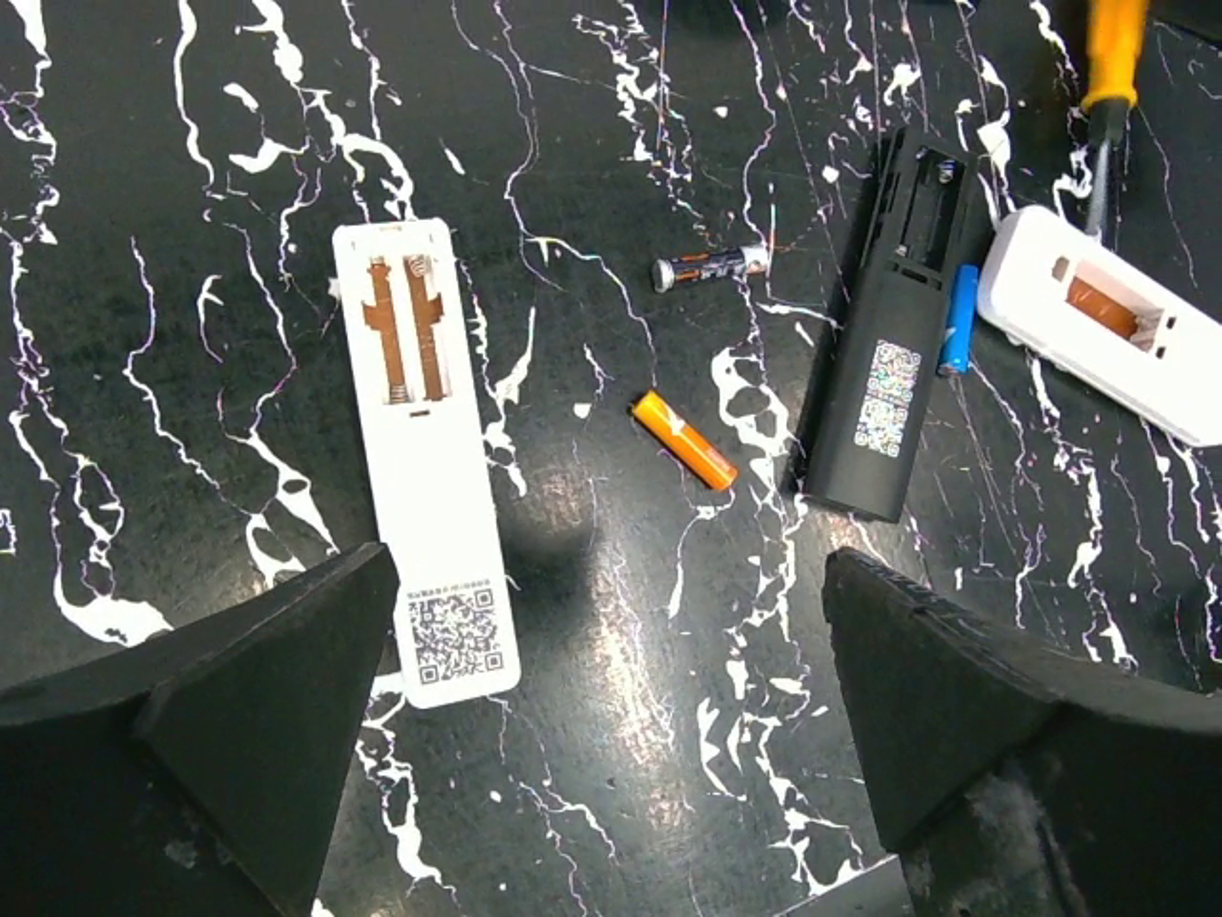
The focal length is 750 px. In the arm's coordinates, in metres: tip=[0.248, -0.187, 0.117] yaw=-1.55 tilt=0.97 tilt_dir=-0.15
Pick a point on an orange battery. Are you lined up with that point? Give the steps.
Orange battery: at (655, 415)
Where the gripper would land if lowered vertically: (531, 547)
Gap right in the image ≈ 0.041 m
Gap up in the image ≈ 0.046 m
Image right, in the arm's axes = (cos(yaw), sin(yaw)) = (cos(-1.55), sin(-1.55)) = (0.021, -1.000)
Image up, in the arm's axes = (-sin(yaw), cos(yaw)) = (1.000, 0.021)
Move = gap right × image right + gap up × image up = 0.041 × (0.021, -1.000) + 0.046 × (1.000, 0.021) = (0.047, -0.040) m
Goal = tip + move = (0.248, -0.187) + (0.047, -0.040) = (0.295, -0.227) m
Length of the move = √(0.047² + (-0.040)²) = 0.062 m
Lined up (within 0.02 m)? 0.062 ≥ 0.02, so no
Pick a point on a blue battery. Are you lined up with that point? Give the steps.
Blue battery: at (957, 344)
Where the gripper would land if lowered vertically: (531, 547)
Gap right in the image ≈ 0.162 m
Gap up in the image ≈ 0.080 m
Image right, in the arm's axes = (cos(yaw), sin(yaw)) = (cos(-1.55), sin(-1.55)) = (0.021, -1.000)
Image up, in the arm's axes = (-sin(yaw), cos(yaw)) = (1.000, 0.021)
Move = gap right × image right + gap up × image up = 0.162 × (0.021, -1.000) + 0.080 × (1.000, 0.021) = (0.083, -0.160) m
Goal = tip + move = (0.248, -0.187) + (0.083, -0.160) = (0.331, -0.347) m
Length of the move = √(0.083² + (-0.160)²) = 0.180 m
Lined up (within 0.02 m)? 0.180 ≥ 0.02, so no
